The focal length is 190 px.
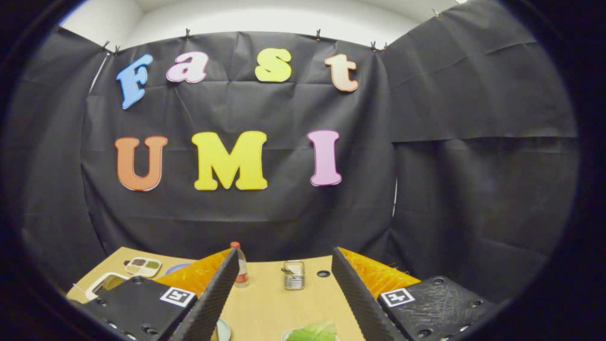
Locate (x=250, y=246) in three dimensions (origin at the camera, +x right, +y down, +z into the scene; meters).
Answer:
(-0.251, 0.433, 0.868)

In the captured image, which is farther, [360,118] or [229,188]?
[360,118]

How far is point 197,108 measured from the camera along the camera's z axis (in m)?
0.779

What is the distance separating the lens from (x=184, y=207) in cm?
78.7

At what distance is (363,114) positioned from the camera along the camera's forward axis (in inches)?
38.39

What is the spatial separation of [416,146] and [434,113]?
0.217m

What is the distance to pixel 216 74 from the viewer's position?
2.587 feet

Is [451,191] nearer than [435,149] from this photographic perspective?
Yes

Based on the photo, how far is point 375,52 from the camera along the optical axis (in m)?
0.980

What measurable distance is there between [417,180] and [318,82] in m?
0.765

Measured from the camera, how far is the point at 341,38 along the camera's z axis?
3.013 feet

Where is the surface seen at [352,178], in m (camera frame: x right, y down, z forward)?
(0.254, 0.047, 0.984)

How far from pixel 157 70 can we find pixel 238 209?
0.969 m

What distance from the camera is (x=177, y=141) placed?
2.521 feet

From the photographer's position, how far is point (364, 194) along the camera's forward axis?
98.7 cm

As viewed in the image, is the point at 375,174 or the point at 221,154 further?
the point at 375,174

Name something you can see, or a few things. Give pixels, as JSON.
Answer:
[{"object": "divided dish", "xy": [143, 267]}, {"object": "red-capped bottle", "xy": [240, 264]}]

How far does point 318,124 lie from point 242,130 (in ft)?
1.206
